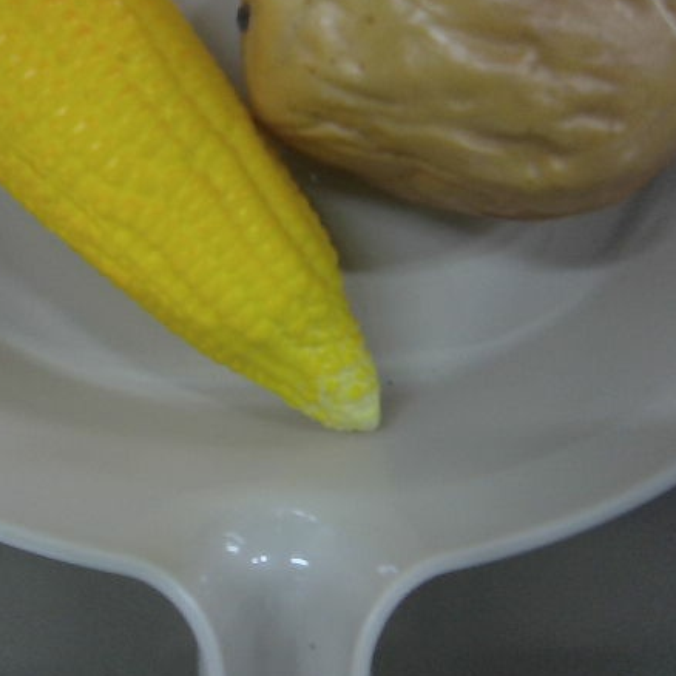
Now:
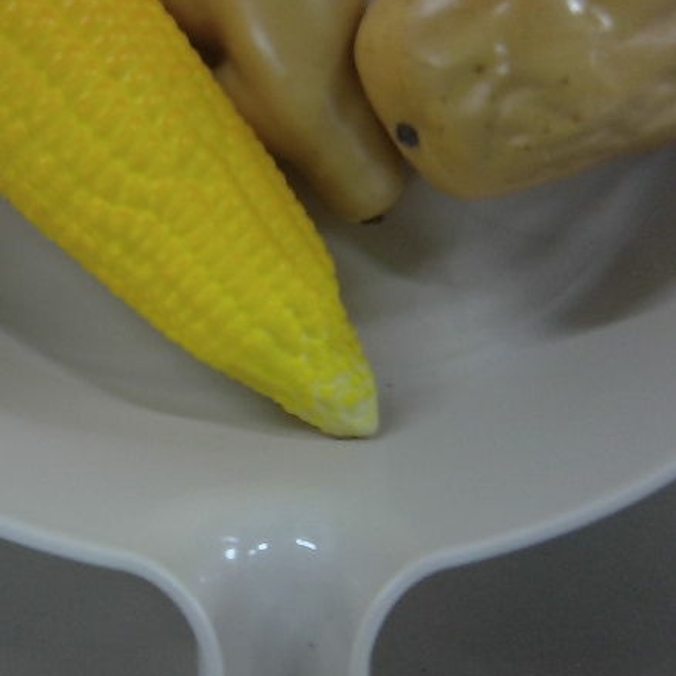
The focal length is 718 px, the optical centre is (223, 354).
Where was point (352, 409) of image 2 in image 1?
moved
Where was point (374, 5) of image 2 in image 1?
out of view
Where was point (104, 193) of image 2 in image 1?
moved
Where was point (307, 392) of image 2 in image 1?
moved
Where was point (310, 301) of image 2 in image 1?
moved
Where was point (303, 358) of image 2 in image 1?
moved
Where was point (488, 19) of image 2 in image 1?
out of view
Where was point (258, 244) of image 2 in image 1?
moved
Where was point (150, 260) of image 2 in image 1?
moved
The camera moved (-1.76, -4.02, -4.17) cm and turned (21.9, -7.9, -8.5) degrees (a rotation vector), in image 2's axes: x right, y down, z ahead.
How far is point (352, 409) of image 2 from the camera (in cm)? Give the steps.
Match in image 1: it moved, so can't triangulate
Estimated depth ≈ 16.1 cm
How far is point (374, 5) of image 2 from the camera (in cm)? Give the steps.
Match in image 1: out of view, so can't triangulate
Estimated depth ≈ 13.6 cm
